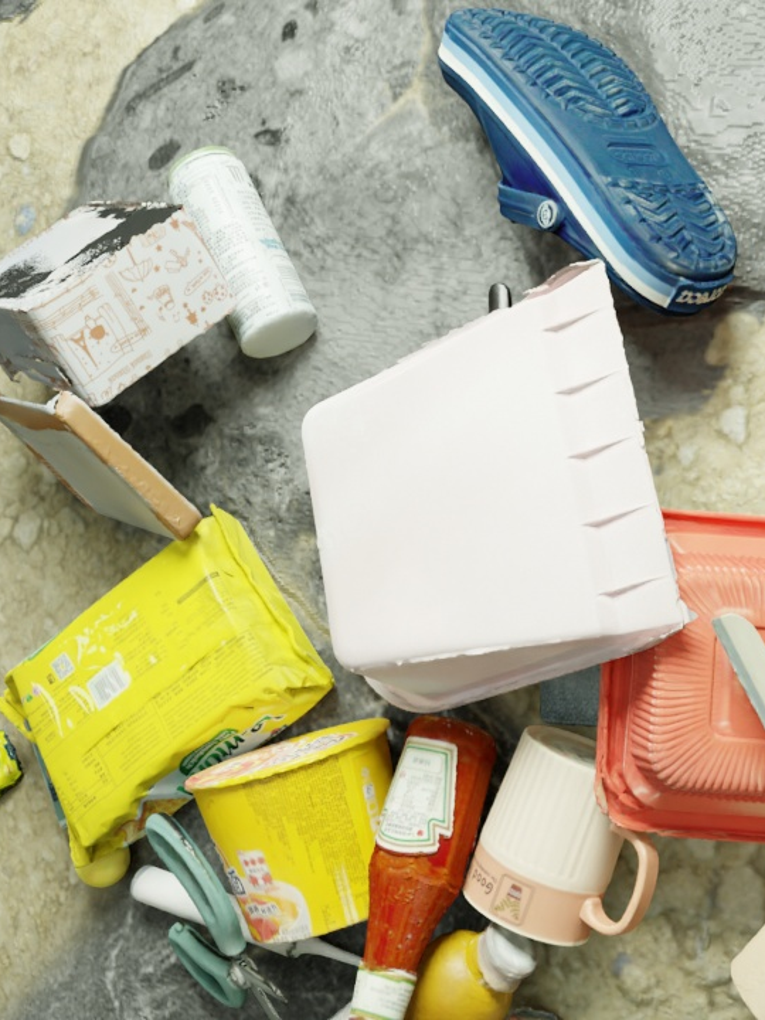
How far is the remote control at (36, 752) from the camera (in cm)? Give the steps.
Edge pixels: (35, 650), (58, 826)
Actual size across the view ≈ 13.6 cm
Size in pixels = √((58 − 35)² + (826 − 650)²) = 177 px
Focal length ≈ 1300 px
Depth = focal length × actual size / size in pixels = 1300 × 13.6 / 177 = 99.9 cm
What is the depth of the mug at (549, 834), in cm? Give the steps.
Edge pixels: (593, 741), (511, 932)
Actual size across the view ≈ 12.4 cm
Size in pixels = √((593 − 511)² + (932 − 741)²) = 208 px
Depth = focal length × actual size / size in pixels = 1300 × 12.4 / 208 = 77.5 cm
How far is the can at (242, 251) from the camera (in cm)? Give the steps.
Edge pixels: (194, 149), (290, 351)
Actual size across the view ≈ 15.7 cm
Size in pixels = √((290 − 194)² + (351 − 149)²) = 224 px
Depth = focal length × actual size / size in pixels = 1300 × 15.7 / 224 = 91.1 cm
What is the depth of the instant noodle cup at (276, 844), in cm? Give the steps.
Edge pixels: (185, 786), (389, 722)
Actual size across the view ≈ 13.8 cm
Size in pixels = √((389 − 185)² + (786 − 722)²) = 214 px
Depth = focal length × actual size / size in pixels = 1300 × 13.8 / 214 = 83.8 cm
